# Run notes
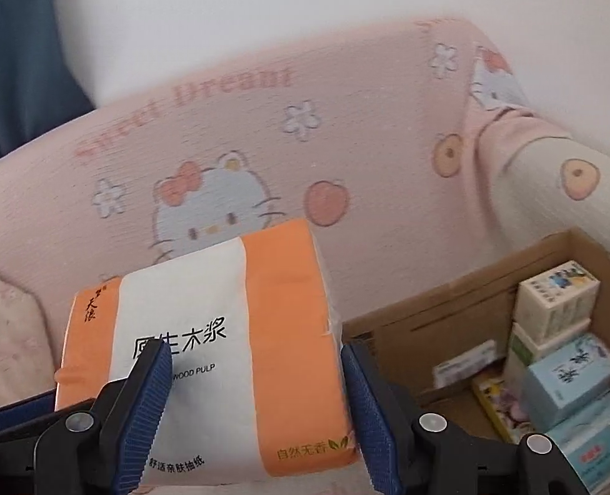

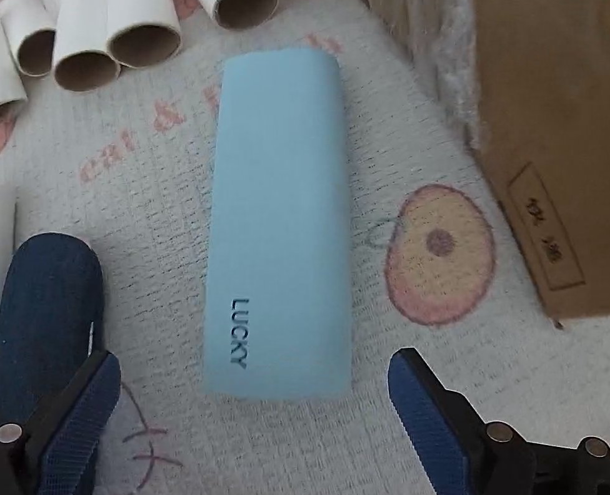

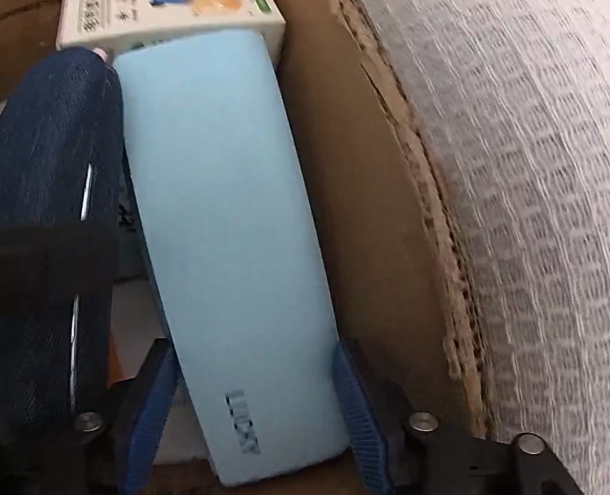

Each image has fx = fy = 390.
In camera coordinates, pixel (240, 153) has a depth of 4.8 inches.
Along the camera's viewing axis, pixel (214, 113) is 4.7 inches out.
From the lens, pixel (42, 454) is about 2.3 inches away.
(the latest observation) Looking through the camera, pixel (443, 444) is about 3.0 inches away.
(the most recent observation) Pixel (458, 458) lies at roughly 2.8 inches from the camera.
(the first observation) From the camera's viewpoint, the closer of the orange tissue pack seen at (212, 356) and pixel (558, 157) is the orange tissue pack seen at (212, 356).
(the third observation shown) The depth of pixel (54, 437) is 2.6 inches.
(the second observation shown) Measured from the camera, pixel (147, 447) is 6.5 inches away.
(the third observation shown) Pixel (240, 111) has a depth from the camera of 4.9 inches.
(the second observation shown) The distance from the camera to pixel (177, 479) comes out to 6.4 inches.
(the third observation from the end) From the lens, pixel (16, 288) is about 17.2 inches away.
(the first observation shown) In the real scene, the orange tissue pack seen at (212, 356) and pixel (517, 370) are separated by 14.9 inches, point to point.
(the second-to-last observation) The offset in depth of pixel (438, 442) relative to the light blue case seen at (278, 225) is -2.8 inches.
